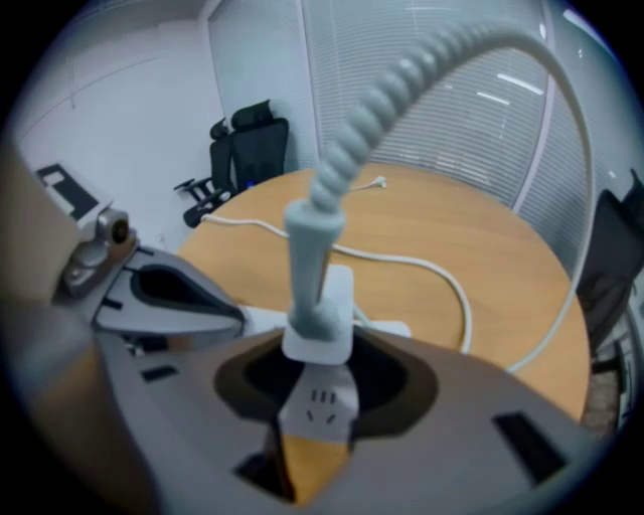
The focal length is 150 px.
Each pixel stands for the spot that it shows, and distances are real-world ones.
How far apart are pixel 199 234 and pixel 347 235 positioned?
0.334 m

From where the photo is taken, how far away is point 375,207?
318 mm

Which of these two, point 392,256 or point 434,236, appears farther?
point 434,236

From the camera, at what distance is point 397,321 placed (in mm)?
137

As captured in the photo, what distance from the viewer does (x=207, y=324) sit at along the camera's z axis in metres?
0.080

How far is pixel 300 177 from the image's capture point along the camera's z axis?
1.763 feet

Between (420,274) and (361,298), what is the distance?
0.089m

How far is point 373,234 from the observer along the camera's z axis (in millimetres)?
246

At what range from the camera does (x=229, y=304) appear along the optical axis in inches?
4.24

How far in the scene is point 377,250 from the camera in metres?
0.217

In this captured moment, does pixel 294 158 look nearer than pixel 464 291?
No

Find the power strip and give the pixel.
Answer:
(322, 402)

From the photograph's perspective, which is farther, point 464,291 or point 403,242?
point 403,242

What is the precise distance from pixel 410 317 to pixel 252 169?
1221 millimetres

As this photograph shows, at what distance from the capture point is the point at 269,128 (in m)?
0.788

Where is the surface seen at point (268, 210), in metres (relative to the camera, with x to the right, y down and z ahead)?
(-0.134, -0.101, 0.336)

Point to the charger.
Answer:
(336, 302)

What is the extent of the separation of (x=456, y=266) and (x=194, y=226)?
160.4 cm

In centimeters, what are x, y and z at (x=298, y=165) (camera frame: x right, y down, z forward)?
(-19.4, -63.8, 99.5)
